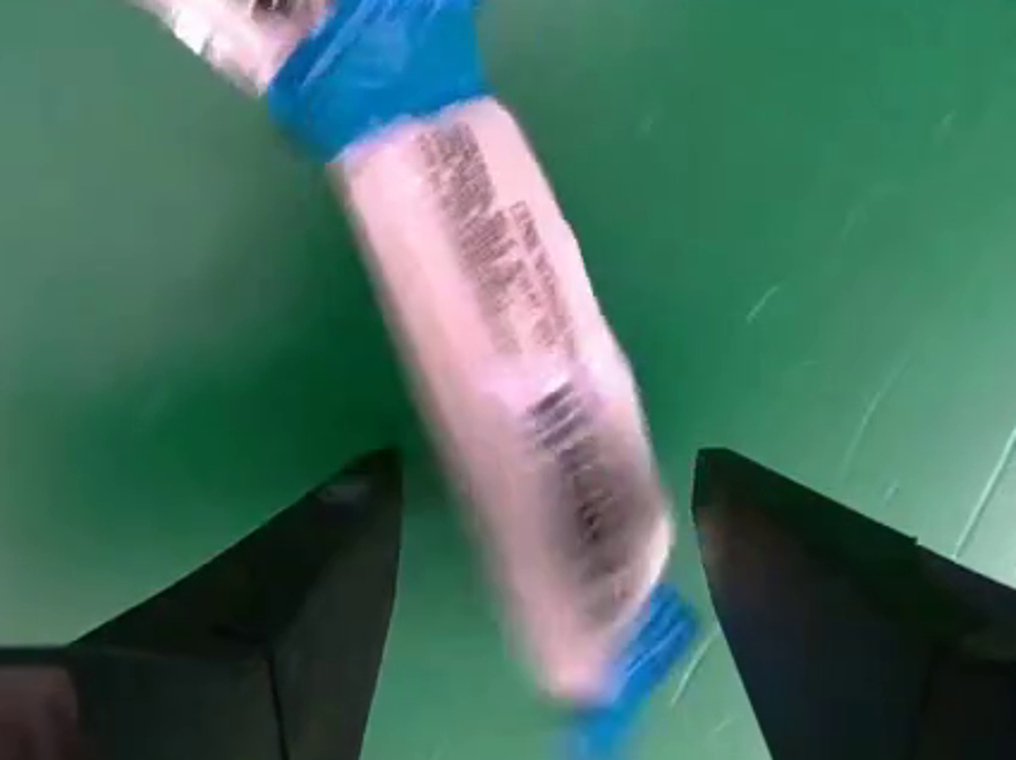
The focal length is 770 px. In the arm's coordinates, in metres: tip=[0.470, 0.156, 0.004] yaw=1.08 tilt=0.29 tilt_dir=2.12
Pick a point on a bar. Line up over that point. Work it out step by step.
Bar: at (498, 352)
Going straight down, the gripper lands at: (569, 490)
Gap right in the image ≈ -0.013 m
Gap up in the image ≈ 0.022 m
Image right, in the arm's axes = (cos(yaw), sin(yaw)) = (cos(1.08), sin(1.08)) = (0.471, 0.882)
Image up, in the arm's axes = (-sin(yaw), cos(yaw)) = (-0.882, 0.471)
Move = gap right × image right + gap up × image up = -0.013 × (0.471, 0.882) + 0.022 × (-0.882, 0.471) = (-0.026, -0.001) m
New position = tip + move = (0.470, 0.156) + (-0.026, -0.001) = (0.444, 0.155) m
Length of the move = √((-0.026)² + (-0.001)²) = 0.026 m
Lined up before the move (within 0.02 m)? 0.026 ≥ 0.02, so no
